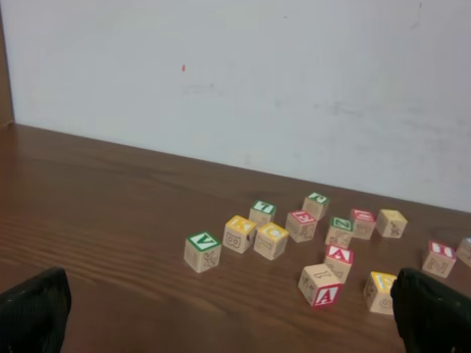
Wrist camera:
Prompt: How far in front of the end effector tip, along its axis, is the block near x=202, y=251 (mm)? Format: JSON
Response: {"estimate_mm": 212}

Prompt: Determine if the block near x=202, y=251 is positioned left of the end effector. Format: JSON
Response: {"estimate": true}

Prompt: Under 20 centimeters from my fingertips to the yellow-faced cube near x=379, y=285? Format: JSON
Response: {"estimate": false}

